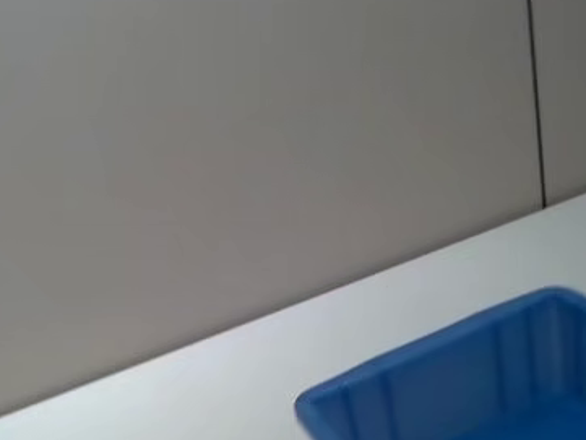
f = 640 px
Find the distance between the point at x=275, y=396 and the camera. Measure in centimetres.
about 44.1 cm

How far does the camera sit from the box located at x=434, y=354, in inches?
about 13.3 in

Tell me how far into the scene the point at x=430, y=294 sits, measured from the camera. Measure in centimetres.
about 52.9 cm

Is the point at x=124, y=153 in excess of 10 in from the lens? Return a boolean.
true

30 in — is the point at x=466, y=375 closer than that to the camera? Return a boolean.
true

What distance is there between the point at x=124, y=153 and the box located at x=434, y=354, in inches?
about 11.0 in

